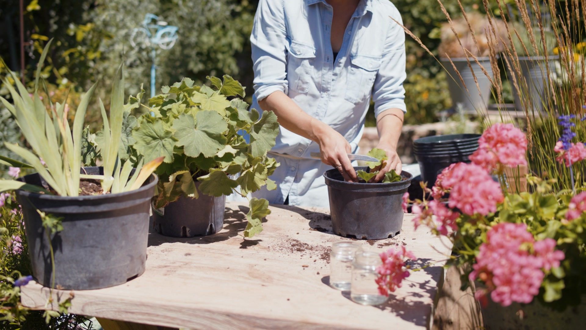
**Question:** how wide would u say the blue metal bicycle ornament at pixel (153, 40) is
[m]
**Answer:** about 0.299 m

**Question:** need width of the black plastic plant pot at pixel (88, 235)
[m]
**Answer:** about 0.246 m

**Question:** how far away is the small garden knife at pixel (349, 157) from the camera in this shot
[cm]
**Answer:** about 191.7 cm

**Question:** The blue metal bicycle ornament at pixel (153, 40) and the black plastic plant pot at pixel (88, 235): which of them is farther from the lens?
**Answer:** the blue metal bicycle ornament

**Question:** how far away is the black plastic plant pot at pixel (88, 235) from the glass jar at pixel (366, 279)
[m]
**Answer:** about 0.565 m

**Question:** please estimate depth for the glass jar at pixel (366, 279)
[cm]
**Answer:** about 150.2 cm

